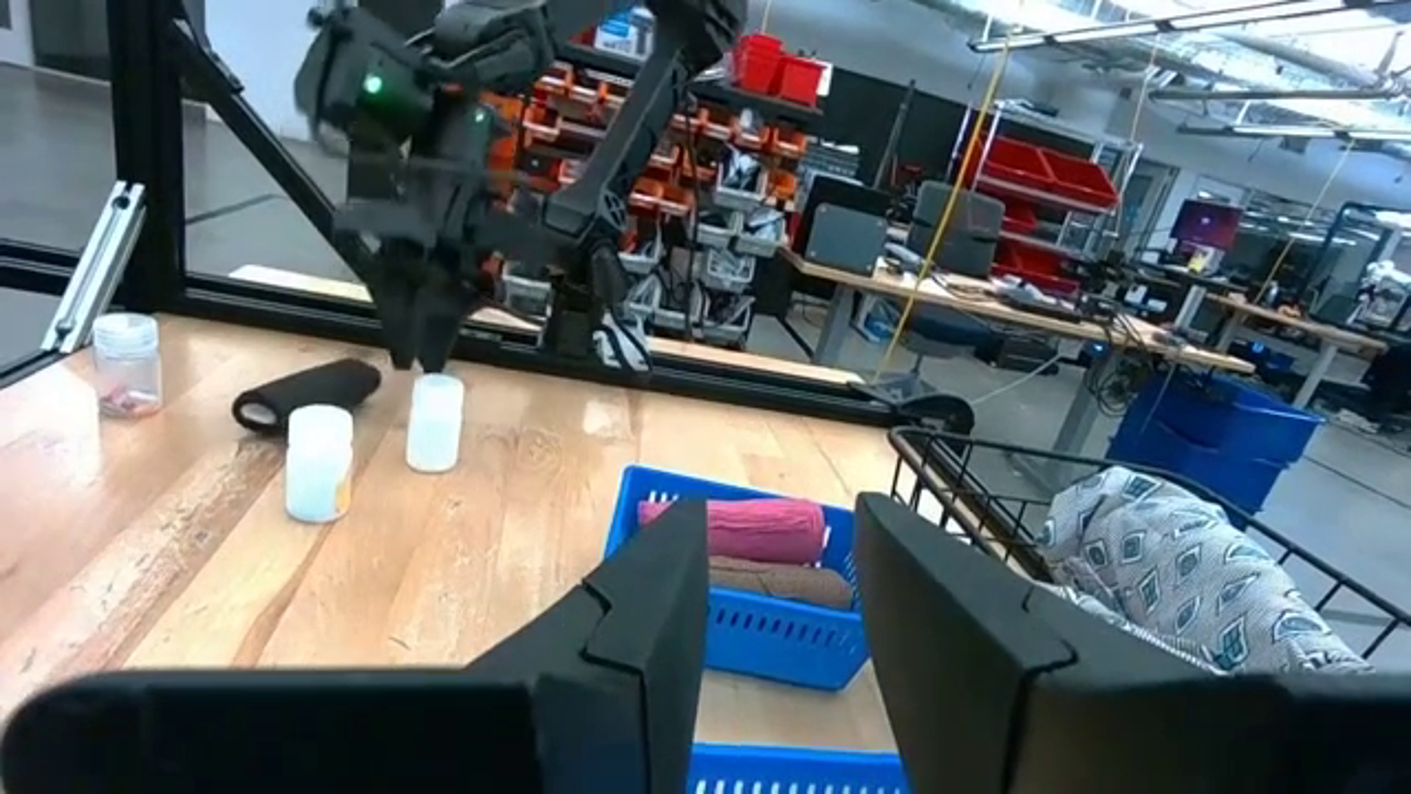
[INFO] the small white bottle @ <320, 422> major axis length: 2.6 in
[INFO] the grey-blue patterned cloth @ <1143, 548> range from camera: 14.8 in
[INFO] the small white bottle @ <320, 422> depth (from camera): 15.8 in
